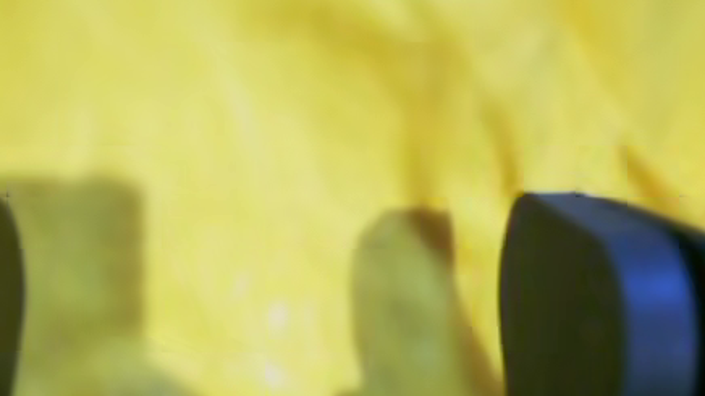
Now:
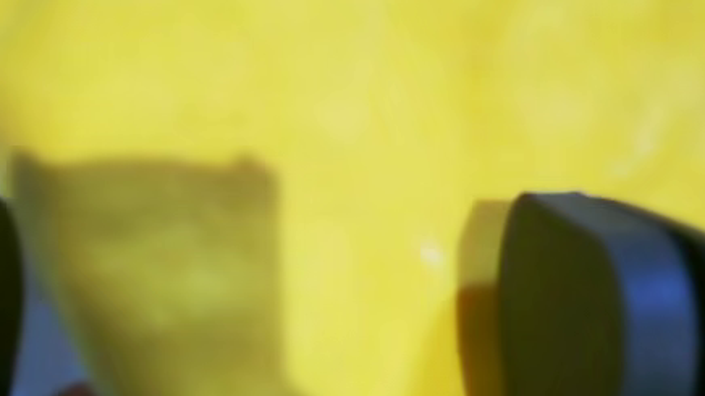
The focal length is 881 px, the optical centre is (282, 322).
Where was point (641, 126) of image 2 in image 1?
out of view
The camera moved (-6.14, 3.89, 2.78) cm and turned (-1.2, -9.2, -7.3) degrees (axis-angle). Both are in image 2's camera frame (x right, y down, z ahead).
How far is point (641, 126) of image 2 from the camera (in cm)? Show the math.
In image 1: out of view, so can't triangulate
Depth ≈ 12.6 cm
